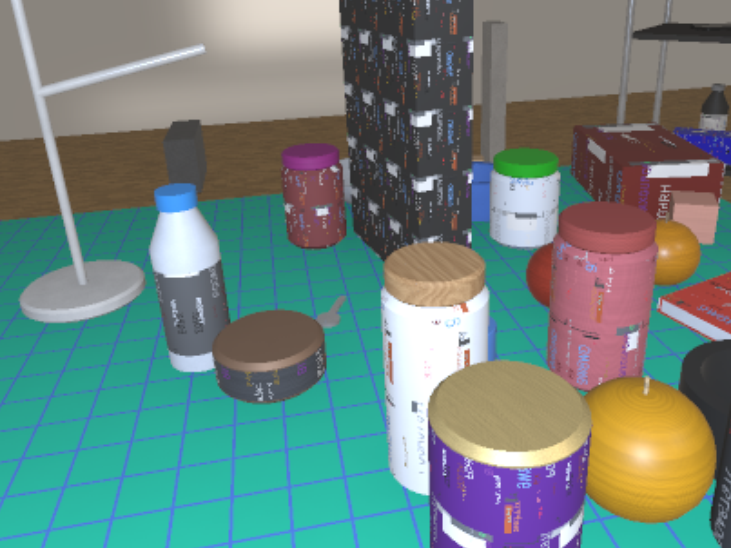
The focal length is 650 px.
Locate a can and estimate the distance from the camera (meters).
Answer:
(506, 496), 0.276 meters

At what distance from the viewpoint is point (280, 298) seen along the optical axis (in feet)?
2.095

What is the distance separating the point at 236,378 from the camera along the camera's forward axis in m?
0.483

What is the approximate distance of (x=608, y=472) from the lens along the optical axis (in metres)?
0.345

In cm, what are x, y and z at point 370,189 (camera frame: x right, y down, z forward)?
(0.6, -9.0, 68.9)

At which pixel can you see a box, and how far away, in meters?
[641, 166], 0.720 meters

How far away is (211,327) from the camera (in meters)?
0.524

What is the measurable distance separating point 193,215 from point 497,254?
0.341 m

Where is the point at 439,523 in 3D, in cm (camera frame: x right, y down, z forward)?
(3.5, 11.5, 31.1)

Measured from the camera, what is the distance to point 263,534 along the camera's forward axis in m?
0.386

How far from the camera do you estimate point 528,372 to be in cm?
31.9

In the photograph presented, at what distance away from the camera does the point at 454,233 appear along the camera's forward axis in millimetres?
603

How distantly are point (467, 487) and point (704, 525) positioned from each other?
0.577ft

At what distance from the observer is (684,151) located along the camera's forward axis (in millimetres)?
762

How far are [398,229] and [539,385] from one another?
0.346m

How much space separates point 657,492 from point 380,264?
0.403 metres
